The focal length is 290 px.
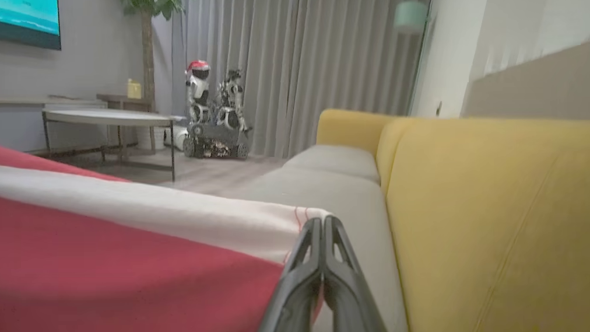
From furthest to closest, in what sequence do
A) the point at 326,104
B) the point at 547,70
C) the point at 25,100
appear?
the point at 326,104
the point at 25,100
the point at 547,70

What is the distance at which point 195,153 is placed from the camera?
322.6cm

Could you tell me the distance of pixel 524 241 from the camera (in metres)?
0.271

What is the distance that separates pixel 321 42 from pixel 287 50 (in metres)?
0.414

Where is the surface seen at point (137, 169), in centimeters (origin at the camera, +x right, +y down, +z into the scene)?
(-125.4, 3.5, 241.9)

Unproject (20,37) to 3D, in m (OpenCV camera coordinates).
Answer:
(-1.915, -0.892, 2.187)

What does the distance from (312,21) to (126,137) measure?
2.351 meters

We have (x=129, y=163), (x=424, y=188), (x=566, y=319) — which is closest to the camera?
(x=566, y=319)

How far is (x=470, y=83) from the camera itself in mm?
1442

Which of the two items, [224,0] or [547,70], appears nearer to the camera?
[547,70]

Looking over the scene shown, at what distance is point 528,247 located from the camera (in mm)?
268

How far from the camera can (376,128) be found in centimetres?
255.7

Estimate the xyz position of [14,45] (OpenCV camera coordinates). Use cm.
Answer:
(-195.5, -83.9, 218.1)

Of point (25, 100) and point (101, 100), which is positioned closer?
point (25, 100)

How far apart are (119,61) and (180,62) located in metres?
0.852

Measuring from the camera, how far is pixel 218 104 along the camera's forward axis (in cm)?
347.7

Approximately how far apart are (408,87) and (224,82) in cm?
209.4

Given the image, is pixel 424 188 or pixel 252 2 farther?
pixel 252 2

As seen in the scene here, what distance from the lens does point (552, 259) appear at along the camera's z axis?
0.838ft

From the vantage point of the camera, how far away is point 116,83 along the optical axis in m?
3.044

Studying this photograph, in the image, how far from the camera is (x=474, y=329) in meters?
0.304

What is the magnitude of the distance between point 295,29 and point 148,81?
1709 mm

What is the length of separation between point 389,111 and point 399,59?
0.567 meters
